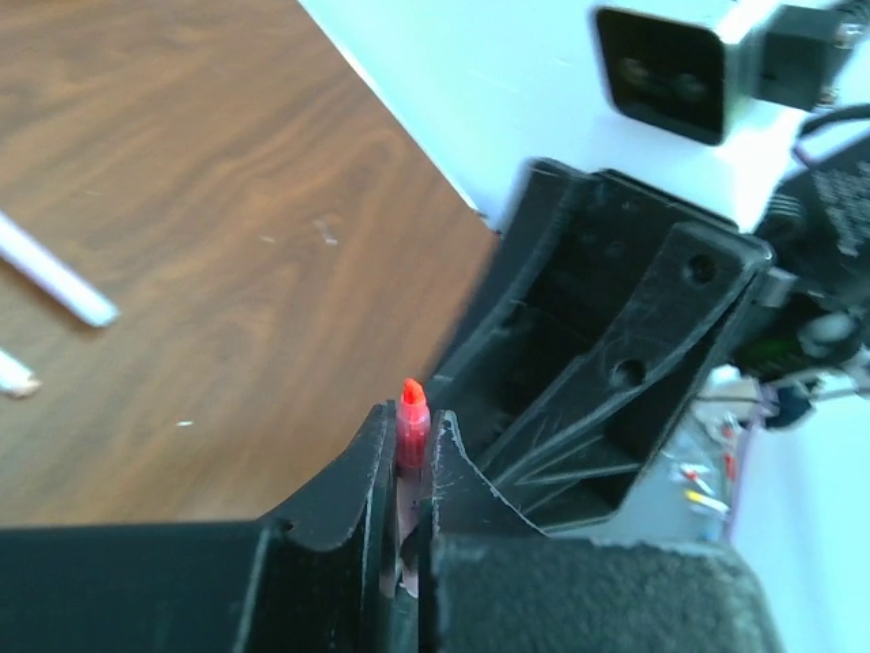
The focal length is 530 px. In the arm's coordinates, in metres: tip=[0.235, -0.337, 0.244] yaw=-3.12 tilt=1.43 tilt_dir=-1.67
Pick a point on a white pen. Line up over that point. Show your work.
White pen: at (22, 252)
Spot straight below the gripper: (149, 532)
Offset right in the picture ≈ -0.107 m
Offset up in the picture ≈ 0.127 m
Picture right, in the arm's axes = (cos(yaw), sin(yaw)) = (cos(-3.12), sin(-3.12)) = (-1.000, -0.022)
Picture up, in the arm's axes = (-sin(yaw), cos(yaw)) = (0.022, -1.000)
Move = offset right · picture right + offset up · picture up = -0.107 · (-1.000, -0.022) + 0.127 · (0.022, -1.000) = (0.110, -0.125) m
New position = tip + move = (0.235, -0.337) + (0.110, -0.125) = (0.345, -0.462) m
Distance to move = √(0.110² + (-0.125)²) = 0.167 m
Lined up to begin with (within 0.02 m)? 0.167 ≥ 0.02, so no
